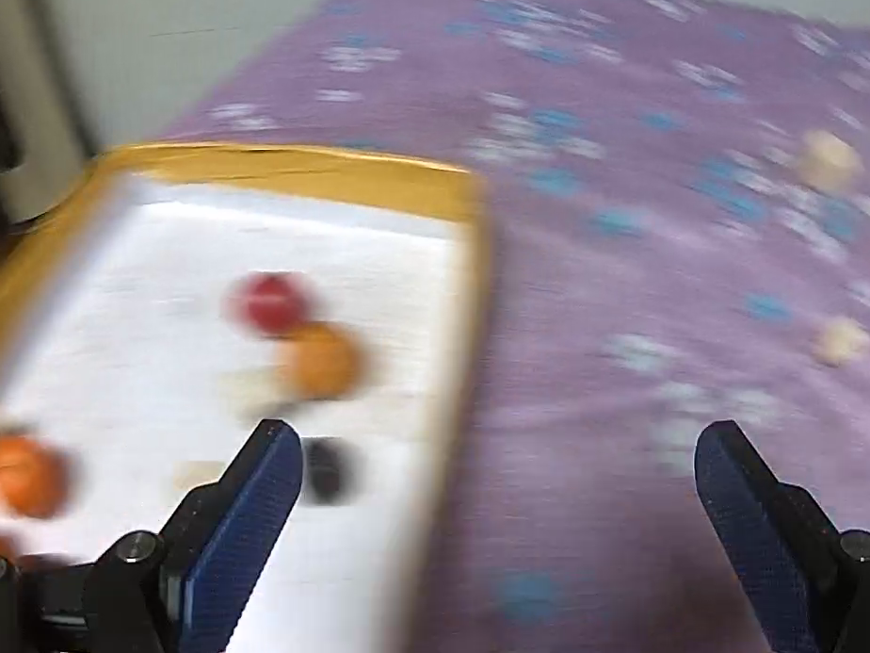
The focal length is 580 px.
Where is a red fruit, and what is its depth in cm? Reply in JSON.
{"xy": [271, 301], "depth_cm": 23.2}
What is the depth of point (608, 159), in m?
0.352
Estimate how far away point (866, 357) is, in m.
0.240
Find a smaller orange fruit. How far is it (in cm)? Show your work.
Position in the image: (318, 356)
Edge pixels: (320, 322), (320, 399)
Apparent span = 399 - 322 = 77 px
Physical span ≈ 3.0 cm
Distance from the camera = focal length * physical span / apparent span = 580 * 3.0 / 77 = 22.6 cm
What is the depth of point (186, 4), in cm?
129.8
